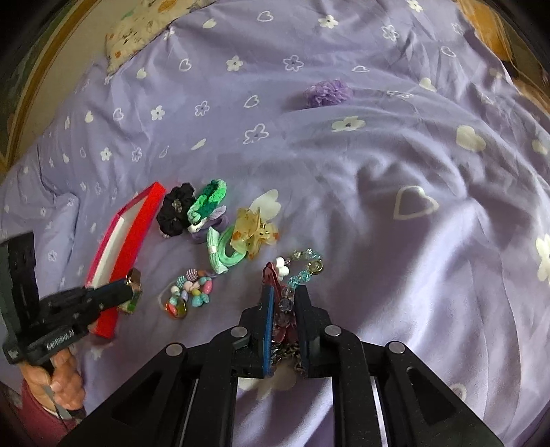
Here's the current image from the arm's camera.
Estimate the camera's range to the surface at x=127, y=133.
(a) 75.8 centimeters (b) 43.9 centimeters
b
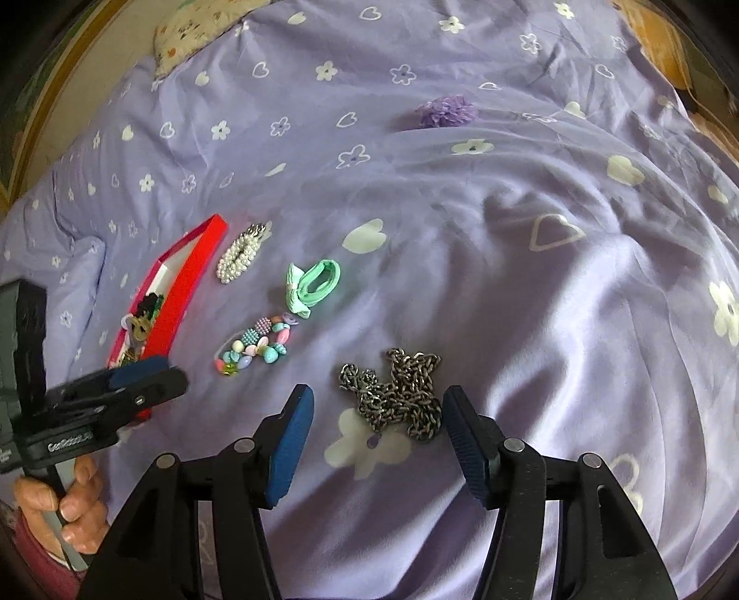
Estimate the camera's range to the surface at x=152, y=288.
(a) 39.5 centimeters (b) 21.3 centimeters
a
